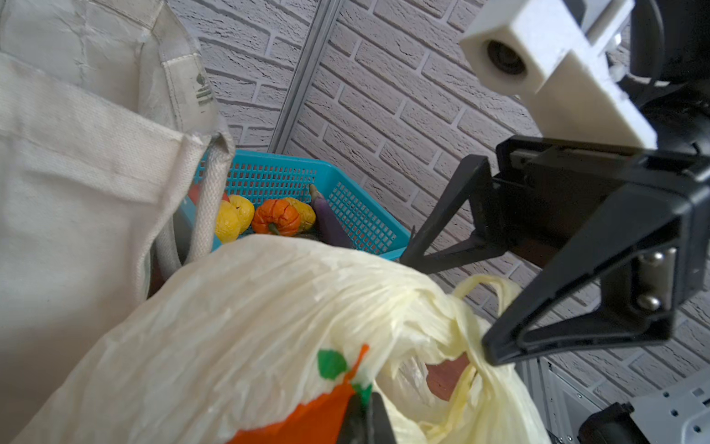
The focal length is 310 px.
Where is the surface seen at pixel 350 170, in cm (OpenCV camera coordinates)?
(-0.9, -11.8, 76.8)

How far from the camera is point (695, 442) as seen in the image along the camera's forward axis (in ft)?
0.935

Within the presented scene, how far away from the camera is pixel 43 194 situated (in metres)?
0.137

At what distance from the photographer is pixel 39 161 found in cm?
12.9

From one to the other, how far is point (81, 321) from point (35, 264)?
0.036 meters

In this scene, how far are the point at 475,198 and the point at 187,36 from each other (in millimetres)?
297

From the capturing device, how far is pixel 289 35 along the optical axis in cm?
66.9

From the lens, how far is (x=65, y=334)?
16.5 centimetres

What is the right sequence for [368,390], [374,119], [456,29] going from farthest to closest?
[374,119] > [456,29] > [368,390]

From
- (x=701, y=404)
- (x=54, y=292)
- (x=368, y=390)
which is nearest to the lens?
(x=368, y=390)

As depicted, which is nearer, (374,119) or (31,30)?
(31,30)

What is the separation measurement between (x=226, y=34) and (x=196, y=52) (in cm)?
32.8

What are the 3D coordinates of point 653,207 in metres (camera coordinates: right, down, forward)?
(0.109, -0.005, 0.108)

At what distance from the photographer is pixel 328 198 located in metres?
0.654

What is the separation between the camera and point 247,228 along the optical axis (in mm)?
508

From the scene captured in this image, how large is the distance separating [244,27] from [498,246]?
0.593 m

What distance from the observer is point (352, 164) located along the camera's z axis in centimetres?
76.2

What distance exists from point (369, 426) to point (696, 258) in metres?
0.138

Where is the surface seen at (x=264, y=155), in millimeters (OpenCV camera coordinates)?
(-150, -102, 527)

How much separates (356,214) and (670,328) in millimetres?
514

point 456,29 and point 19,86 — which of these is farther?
point 456,29

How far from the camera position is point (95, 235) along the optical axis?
0.153 meters
